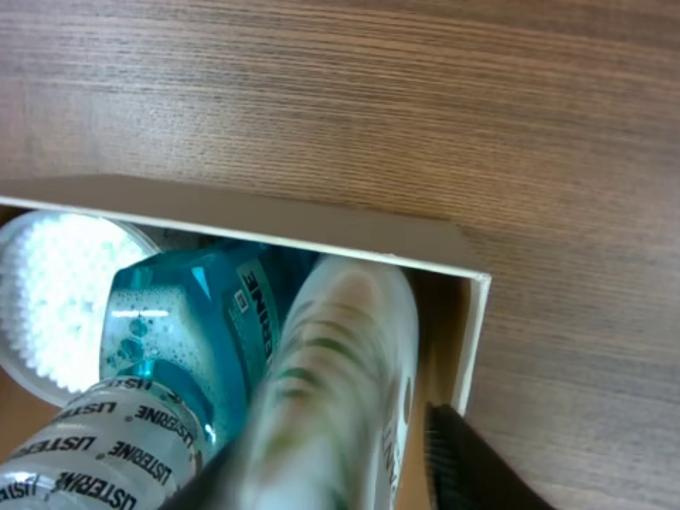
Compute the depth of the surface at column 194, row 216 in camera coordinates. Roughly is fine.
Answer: 16 cm
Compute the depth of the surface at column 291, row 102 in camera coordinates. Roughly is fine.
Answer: 23 cm
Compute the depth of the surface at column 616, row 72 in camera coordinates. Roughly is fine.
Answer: 21 cm
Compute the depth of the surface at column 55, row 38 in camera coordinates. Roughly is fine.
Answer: 24 cm
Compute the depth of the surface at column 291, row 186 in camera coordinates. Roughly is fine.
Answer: 24 cm
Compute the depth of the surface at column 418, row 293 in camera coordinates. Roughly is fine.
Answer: 23 cm
